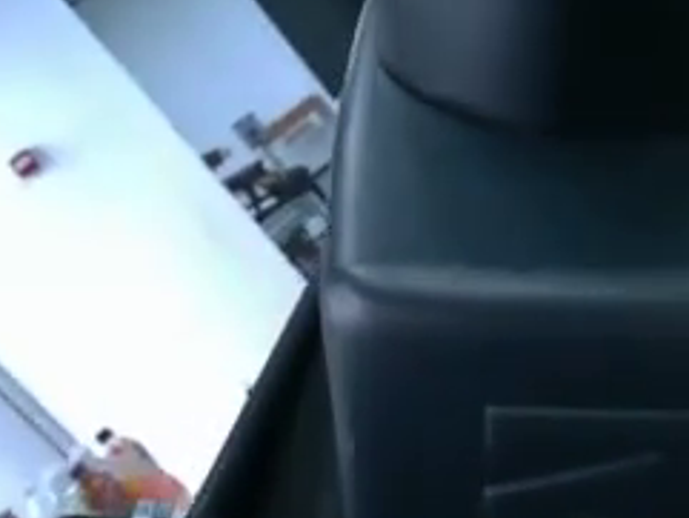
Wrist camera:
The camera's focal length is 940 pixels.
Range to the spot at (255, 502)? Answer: 8.4cm
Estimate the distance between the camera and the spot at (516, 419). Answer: 5.9cm
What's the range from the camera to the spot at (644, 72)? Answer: 6.0cm
